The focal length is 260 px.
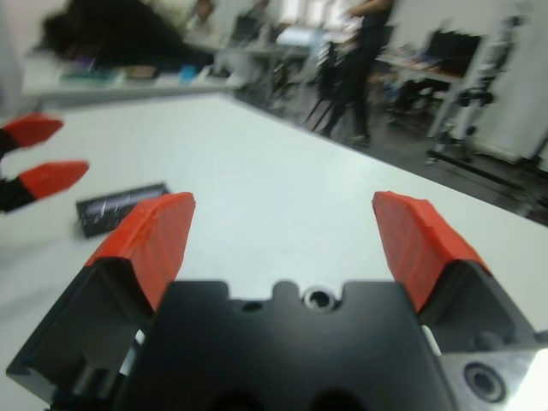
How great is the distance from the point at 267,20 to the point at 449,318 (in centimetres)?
361.4

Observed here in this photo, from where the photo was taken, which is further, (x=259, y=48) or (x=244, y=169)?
(x=259, y=48)

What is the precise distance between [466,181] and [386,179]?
221.6cm

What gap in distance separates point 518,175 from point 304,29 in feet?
10.311

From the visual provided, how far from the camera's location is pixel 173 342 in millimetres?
49

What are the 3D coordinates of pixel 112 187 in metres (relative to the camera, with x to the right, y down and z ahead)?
(-0.263, -0.054, 0.394)

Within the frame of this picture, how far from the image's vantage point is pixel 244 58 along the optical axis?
3.033 meters

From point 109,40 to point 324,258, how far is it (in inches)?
53.52

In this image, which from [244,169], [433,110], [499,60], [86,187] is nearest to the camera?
[86,187]

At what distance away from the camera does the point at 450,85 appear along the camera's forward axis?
2789mm

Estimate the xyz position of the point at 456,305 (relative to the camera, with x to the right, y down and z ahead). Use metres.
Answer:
(0.049, 0.023, 0.071)

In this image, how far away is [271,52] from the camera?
111.88 inches

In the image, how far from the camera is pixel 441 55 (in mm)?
2783

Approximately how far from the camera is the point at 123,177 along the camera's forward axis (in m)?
0.419

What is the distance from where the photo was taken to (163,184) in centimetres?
37.0

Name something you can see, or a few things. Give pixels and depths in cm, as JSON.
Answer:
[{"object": "lid", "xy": [120, 208], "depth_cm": 31.2}]

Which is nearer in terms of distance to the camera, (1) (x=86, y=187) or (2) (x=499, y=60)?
(1) (x=86, y=187)

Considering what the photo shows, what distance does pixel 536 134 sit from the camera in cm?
229.6
